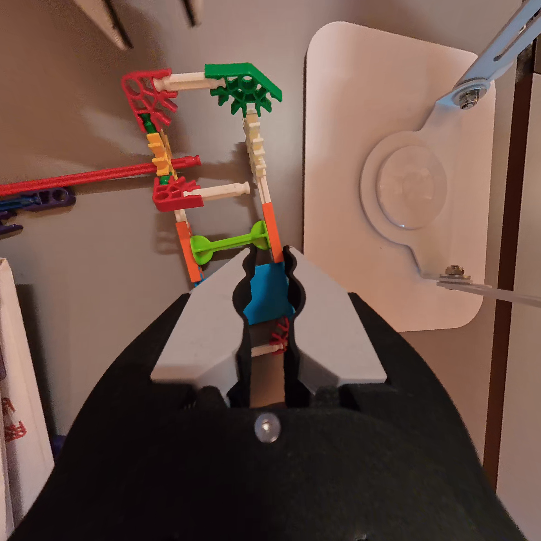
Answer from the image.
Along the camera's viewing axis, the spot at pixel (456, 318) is 20 cm out.
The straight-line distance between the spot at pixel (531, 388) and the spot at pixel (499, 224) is 17 cm.
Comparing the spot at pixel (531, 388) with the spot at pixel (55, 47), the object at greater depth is the spot at pixel (531, 388).
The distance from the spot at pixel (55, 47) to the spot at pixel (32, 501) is 26 cm.
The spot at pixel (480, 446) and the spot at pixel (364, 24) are 37 cm apart.
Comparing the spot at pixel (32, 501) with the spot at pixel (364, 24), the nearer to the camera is the spot at pixel (32, 501).
